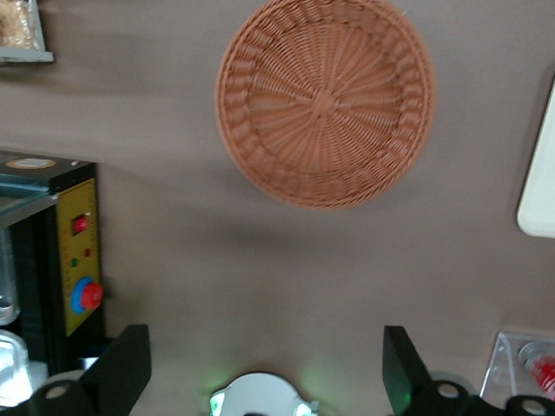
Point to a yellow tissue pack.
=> yellow tissue pack not found
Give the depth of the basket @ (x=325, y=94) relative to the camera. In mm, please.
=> 566 millimeters
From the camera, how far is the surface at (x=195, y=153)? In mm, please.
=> 632 millimeters
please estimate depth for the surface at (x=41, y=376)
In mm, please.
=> 641 millimeters
